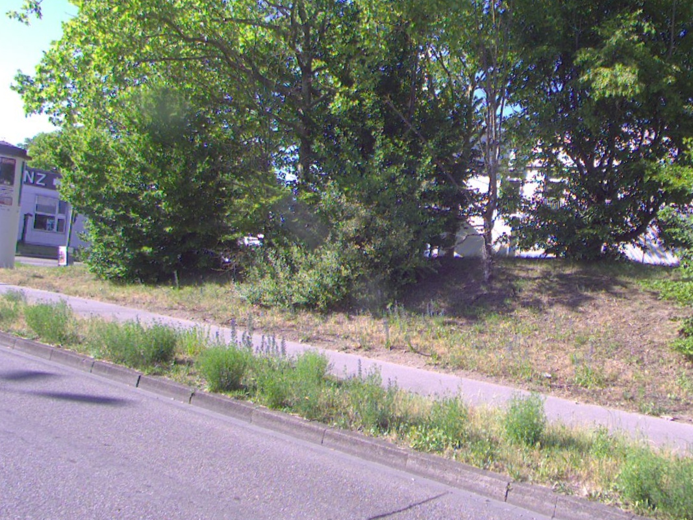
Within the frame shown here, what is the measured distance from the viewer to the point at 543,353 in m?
10.7

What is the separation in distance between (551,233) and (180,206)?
30.6 feet

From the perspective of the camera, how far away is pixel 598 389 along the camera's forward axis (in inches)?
355

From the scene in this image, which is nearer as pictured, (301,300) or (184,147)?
(301,300)

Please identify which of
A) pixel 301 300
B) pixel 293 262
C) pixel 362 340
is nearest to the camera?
pixel 362 340

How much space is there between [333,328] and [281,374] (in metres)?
5.49

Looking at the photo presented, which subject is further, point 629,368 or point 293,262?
point 293,262

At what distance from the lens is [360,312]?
45.4 ft

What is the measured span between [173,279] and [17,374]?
33.4 ft

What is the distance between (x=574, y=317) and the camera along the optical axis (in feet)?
39.0

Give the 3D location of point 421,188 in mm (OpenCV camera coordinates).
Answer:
(1842, -1663, 15555)

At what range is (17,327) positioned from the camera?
435 inches

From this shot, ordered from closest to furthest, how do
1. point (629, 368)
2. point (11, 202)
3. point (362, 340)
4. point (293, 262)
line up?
1. point (629, 368)
2. point (362, 340)
3. point (293, 262)
4. point (11, 202)

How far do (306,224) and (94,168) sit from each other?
266 inches

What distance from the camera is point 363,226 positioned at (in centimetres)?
1421

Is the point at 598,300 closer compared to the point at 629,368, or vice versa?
the point at 629,368

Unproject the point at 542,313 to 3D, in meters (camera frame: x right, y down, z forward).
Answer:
(3.89, 1.01, 12.31)

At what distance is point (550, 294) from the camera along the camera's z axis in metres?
13.0

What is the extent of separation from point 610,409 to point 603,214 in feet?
25.3

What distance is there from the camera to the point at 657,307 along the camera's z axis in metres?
11.5

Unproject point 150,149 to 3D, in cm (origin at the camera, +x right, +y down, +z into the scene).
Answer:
(-477, -261, 1705)

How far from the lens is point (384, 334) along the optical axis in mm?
12320

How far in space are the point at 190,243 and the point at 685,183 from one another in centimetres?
1217
